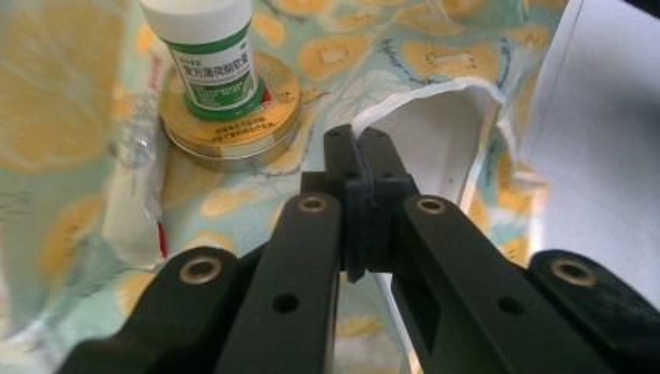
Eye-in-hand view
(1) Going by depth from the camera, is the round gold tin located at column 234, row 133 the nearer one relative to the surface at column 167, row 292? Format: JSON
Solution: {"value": false}
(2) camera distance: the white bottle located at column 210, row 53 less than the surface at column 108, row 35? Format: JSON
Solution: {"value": true}
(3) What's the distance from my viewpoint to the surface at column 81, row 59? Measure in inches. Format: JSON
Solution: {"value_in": 7.9}
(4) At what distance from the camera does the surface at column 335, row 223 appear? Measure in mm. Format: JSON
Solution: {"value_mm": 75}
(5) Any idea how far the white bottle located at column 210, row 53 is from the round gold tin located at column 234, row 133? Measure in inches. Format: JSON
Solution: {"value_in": 1.8}
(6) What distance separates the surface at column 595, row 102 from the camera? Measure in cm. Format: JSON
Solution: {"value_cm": 27.4}
